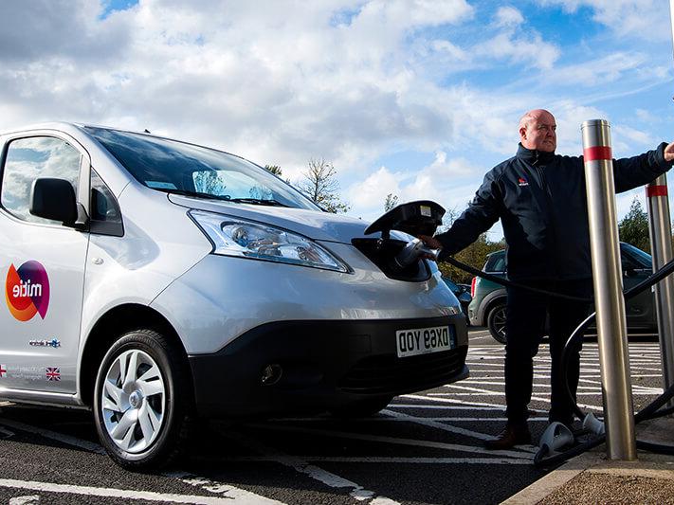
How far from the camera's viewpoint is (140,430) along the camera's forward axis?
11.1 ft

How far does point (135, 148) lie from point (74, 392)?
138 centimetres

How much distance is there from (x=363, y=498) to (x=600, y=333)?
115cm

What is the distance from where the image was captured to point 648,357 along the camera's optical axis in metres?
8.37

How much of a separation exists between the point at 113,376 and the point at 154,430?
0.37m

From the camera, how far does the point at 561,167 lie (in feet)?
12.4

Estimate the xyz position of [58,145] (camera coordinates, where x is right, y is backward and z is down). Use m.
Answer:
(-1.60, -4.20, -0.61)

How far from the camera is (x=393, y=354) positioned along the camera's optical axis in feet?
11.0

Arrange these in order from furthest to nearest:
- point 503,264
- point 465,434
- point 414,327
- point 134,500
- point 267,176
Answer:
1. point 503,264
2. point 267,176
3. point 465,434
4. point 414,327
5. point 134,500

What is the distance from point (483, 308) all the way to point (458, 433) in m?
7.67

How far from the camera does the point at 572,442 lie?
3.32 m

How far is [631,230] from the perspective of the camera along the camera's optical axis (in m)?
44.6

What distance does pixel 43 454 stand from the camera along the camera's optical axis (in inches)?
153

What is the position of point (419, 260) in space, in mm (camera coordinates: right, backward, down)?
(427, -3763, 39)

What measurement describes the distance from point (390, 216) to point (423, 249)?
0.24 m

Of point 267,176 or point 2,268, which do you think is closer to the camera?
point 2,268

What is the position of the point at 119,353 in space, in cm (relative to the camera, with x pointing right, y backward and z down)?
(-102, -344, 48)

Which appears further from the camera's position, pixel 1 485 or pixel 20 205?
pixel 20 205

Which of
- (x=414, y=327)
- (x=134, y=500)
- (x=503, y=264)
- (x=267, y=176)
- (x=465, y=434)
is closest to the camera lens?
(x=134, y=500)

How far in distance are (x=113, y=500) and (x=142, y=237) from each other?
119cm

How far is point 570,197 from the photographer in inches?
146

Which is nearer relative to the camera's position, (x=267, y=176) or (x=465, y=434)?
(x=465, y=434)

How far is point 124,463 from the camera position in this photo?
3.36m
